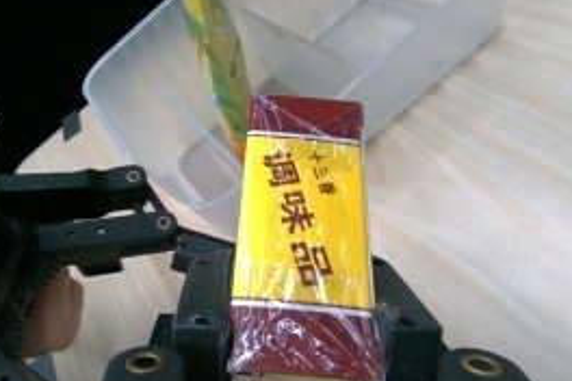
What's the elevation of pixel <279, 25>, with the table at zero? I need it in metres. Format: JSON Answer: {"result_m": 0.027}
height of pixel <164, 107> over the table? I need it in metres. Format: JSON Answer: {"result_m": 0.040}
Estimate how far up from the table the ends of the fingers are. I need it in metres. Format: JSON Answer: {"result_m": 0.122}
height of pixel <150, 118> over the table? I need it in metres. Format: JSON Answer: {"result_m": 0.043}
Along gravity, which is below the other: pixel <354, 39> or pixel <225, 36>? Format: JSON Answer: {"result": "pixel <354, 39>"}
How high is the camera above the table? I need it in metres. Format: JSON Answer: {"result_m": 0.210}
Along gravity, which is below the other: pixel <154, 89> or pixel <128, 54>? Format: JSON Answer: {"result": "pixel <154, 89>"}
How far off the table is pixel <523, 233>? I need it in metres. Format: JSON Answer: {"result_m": 0.000}
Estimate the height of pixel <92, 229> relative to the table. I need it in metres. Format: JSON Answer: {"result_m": 0.113}
